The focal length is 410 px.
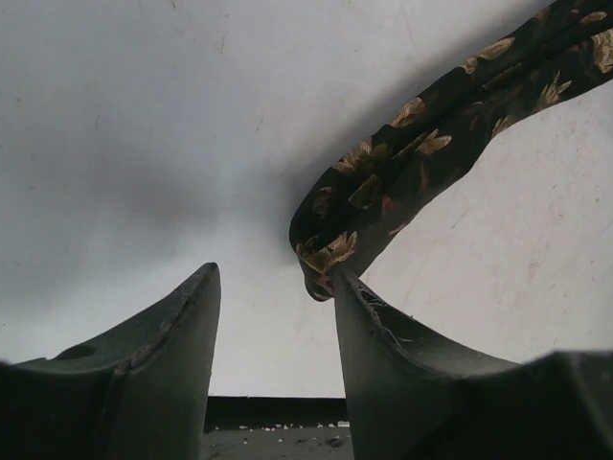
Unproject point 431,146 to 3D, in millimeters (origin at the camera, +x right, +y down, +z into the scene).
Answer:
(53, -36, 179)

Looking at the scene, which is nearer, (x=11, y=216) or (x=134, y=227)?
(x=11, y=216)

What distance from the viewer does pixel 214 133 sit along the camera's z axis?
0.148 metres

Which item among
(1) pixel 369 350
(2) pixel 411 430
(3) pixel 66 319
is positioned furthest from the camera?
(3) pixel 66 319

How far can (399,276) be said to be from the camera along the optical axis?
22.5cm

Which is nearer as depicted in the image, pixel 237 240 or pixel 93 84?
pixel 93 84

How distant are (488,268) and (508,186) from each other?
5.3cm

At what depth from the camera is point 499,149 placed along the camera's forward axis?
9.18 inches

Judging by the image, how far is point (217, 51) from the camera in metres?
0.139

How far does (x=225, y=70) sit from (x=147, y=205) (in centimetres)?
5.5

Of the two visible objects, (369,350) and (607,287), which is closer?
(369,350)

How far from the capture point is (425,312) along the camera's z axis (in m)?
0.247

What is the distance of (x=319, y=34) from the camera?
0.157 m

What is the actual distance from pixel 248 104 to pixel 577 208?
258mm

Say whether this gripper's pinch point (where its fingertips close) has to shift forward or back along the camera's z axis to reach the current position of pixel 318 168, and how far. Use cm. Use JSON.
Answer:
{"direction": "forward", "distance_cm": 2.7}

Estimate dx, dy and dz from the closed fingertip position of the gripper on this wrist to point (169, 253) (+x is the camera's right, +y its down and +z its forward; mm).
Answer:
(-40, -9, 4)

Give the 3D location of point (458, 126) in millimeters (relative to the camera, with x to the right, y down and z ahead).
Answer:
(67, -46, 186)

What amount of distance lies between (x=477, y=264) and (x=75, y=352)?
236 mm

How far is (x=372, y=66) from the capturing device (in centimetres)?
17.3

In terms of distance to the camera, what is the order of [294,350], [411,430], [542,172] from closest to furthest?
[411,430] < [294,350] < [542,172]

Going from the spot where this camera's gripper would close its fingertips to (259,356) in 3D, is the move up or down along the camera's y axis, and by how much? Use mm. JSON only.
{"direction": "down", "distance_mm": 41}

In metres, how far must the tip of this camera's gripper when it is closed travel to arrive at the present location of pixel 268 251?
0.029

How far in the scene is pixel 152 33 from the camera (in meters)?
0.127

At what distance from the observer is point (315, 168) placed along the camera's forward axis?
0.175m

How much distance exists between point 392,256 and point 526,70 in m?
0.111

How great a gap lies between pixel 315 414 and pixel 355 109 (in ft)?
0.527

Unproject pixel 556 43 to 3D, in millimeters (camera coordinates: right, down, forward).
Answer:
(127, -95, 217)
